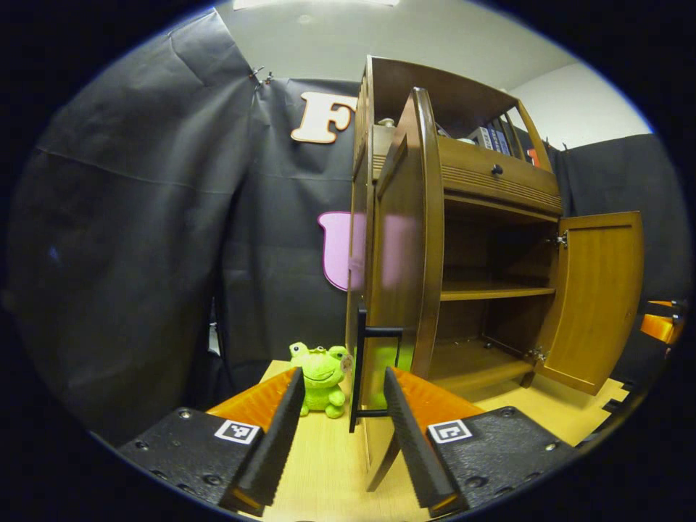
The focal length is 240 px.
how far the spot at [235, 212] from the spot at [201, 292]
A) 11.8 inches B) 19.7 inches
A)
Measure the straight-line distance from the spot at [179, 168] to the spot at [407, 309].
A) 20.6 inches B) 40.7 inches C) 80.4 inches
A)
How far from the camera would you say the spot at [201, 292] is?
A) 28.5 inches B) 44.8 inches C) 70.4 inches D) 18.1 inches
D)
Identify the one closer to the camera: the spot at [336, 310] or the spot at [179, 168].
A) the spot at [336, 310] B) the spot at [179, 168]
B)
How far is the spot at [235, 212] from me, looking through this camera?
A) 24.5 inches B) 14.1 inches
A)
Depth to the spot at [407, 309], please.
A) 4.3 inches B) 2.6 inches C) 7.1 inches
C)
